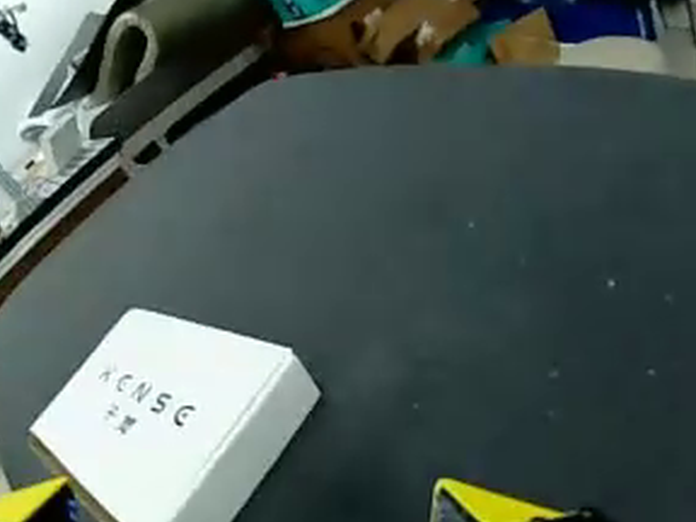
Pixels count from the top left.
the box @ <172, 428> camera distance:
0.286 m
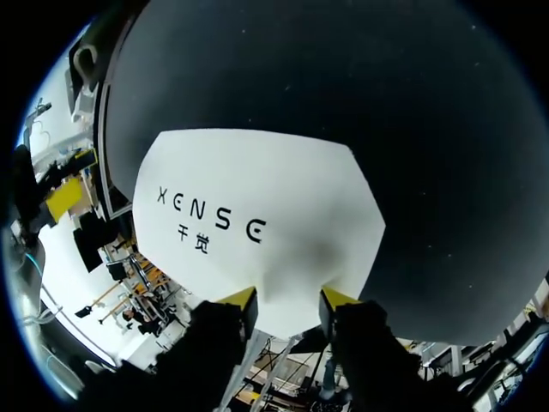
point <351, 97> camera distance:
0.110 m
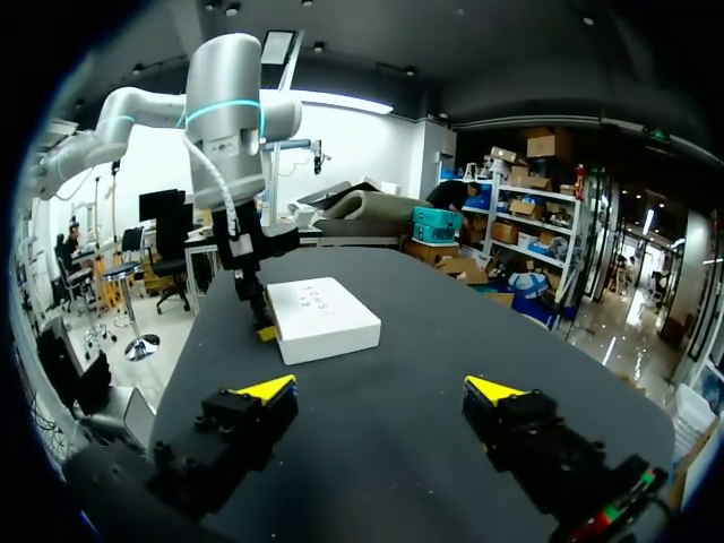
point <398, 137> camera distance:
3.292 m
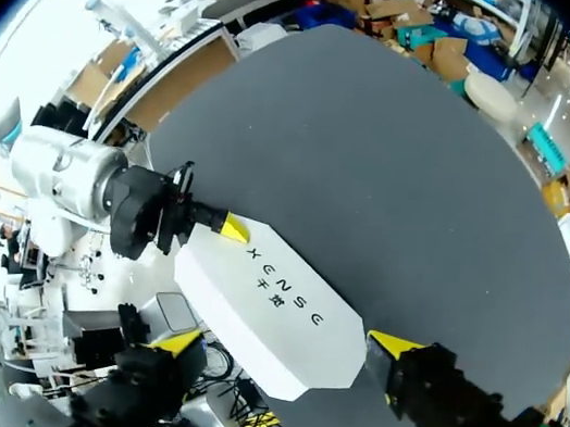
the lid @ <269, 308> camera distance:
0.224 m
